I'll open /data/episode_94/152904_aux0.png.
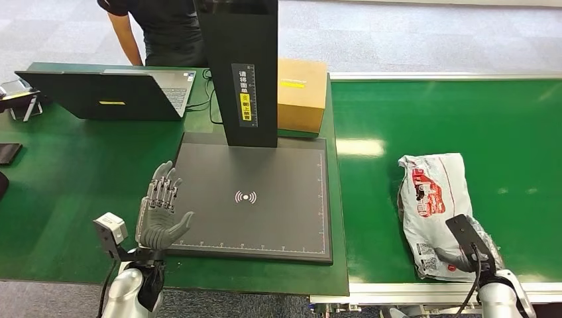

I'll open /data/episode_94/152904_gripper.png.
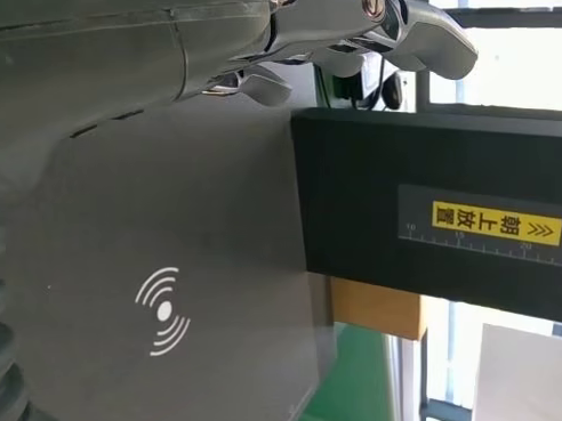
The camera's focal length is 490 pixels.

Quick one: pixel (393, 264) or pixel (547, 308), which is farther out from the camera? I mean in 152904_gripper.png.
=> pixel (393, 264)
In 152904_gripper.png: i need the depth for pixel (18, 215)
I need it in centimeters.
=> 22 centimeters
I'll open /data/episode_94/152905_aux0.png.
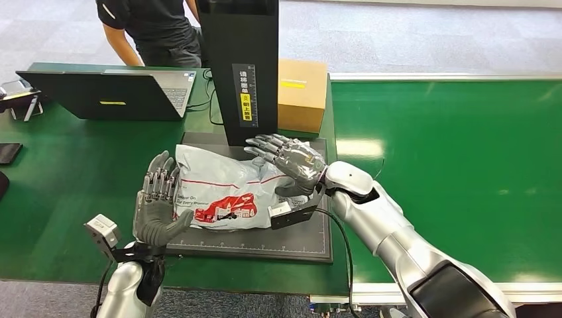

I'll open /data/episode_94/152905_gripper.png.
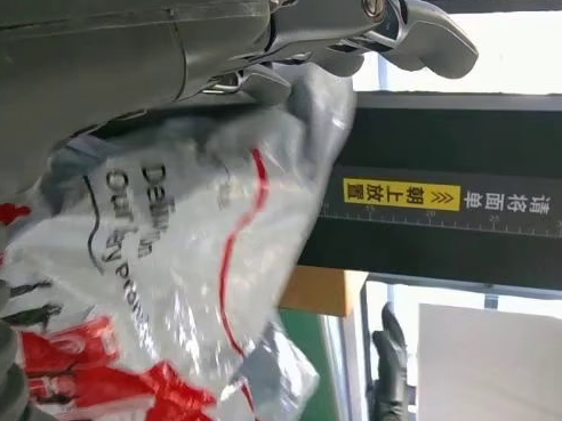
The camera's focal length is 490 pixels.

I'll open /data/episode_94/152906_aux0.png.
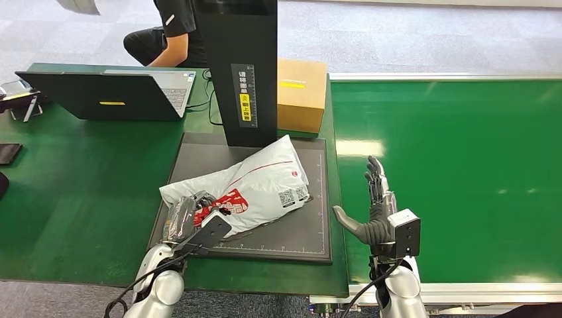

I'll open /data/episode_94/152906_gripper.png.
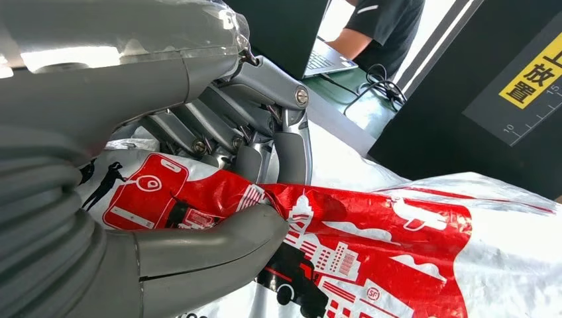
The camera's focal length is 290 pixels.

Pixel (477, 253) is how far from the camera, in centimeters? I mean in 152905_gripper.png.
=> 38 centimeters
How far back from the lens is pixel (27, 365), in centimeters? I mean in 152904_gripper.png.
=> 23 centimeters
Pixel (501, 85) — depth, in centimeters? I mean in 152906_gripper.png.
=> 24 centimeters
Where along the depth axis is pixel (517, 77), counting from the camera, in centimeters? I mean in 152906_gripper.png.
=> 23 centimeters
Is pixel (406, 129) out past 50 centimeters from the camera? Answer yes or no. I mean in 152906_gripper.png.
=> no
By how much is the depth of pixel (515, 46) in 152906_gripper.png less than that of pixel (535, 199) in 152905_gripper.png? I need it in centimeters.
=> 12 centimeters
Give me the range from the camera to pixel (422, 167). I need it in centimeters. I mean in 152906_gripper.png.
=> 30 centimeters
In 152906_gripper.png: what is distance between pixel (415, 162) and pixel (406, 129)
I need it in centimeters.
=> 4 centimeters
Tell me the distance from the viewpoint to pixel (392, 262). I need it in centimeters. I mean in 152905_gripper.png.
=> 41 centimeters
